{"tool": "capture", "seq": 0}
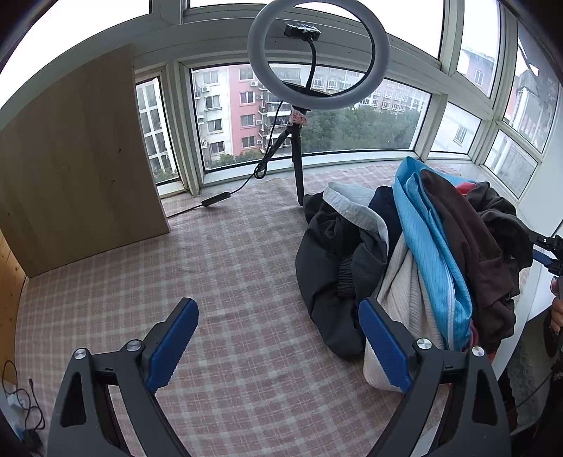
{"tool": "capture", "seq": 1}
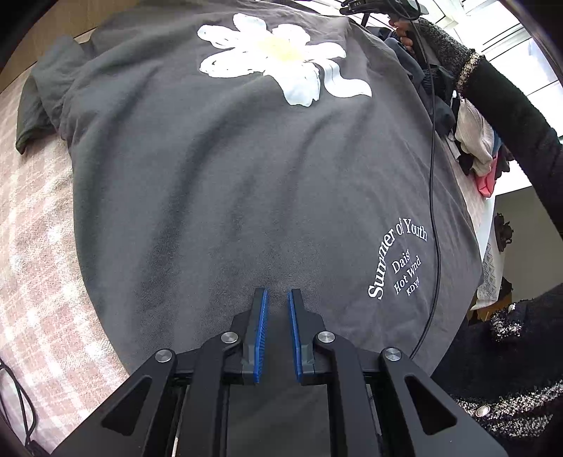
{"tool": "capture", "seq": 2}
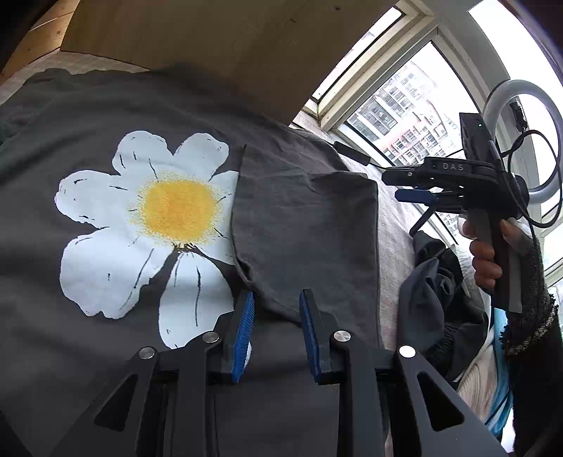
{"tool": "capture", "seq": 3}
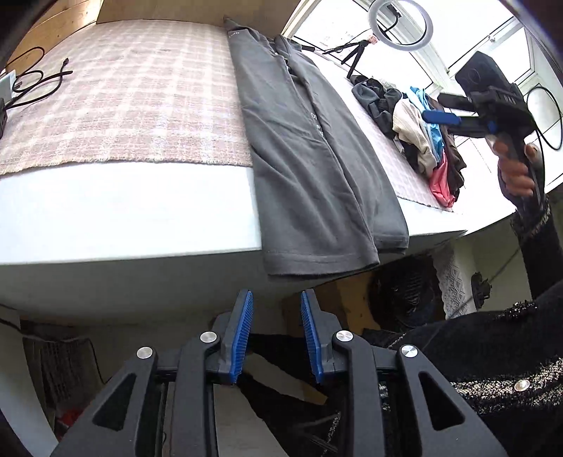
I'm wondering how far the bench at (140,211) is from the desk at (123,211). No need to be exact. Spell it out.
Thirteen millimetres
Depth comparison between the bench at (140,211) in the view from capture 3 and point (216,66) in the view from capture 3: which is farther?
Point (216,66) in the view from capture 3
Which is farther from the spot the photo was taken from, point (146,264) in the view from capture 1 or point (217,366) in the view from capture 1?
Point (146,264) in the view from capture 1
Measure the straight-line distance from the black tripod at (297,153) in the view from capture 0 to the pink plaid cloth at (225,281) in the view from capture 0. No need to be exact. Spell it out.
Three hundred eleven millimetres
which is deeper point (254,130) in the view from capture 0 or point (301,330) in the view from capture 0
Point (254,130) in the view from capture 0
